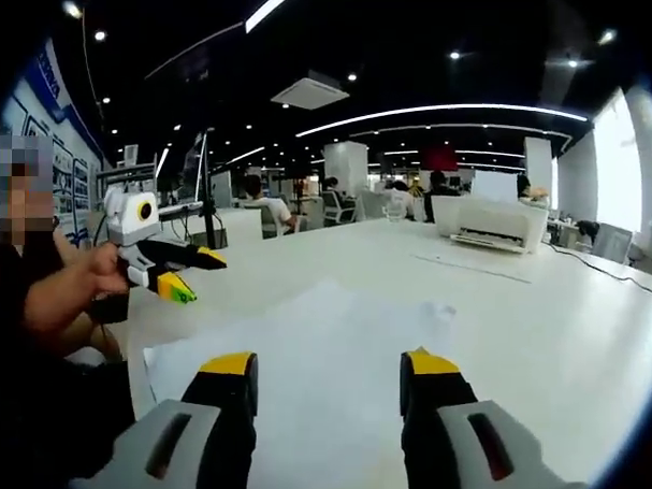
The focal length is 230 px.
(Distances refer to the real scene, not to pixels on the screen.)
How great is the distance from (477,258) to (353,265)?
1.047 ft

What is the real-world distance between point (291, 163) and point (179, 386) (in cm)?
566.9

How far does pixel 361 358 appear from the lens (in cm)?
19.3

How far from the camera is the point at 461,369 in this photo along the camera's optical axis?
0.515 feet

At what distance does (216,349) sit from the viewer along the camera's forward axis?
19.8cm

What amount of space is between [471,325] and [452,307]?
4.7 cm

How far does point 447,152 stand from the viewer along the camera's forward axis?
2.574 metres

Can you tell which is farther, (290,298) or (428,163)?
(428,163)

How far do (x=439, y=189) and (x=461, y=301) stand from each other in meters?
2.190

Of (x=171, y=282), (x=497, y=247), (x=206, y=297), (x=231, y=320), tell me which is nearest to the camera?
(x=171, y=282)

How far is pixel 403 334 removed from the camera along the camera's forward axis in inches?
8.84

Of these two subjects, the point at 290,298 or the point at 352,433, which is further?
the point at 290,298

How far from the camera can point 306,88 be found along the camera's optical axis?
105.97 inches

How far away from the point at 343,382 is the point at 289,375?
0.154ft

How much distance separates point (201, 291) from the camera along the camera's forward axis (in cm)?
33.5

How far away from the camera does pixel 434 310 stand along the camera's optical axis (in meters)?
0.268

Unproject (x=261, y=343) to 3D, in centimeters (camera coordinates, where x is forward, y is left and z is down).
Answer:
(21.6, 6.8, 10.4)

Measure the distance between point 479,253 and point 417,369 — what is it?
58.5 centimetres

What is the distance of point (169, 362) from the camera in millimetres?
160

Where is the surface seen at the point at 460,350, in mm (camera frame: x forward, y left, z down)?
(183, -137, 107)

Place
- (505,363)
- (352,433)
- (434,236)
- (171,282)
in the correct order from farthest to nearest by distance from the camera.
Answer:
(434,236), (171,282), (505,363), (352,433)

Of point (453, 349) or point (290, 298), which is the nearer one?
point (453, 349)

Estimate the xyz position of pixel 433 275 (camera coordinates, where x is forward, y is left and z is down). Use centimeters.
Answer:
(38.9, -20.2, 5.7)
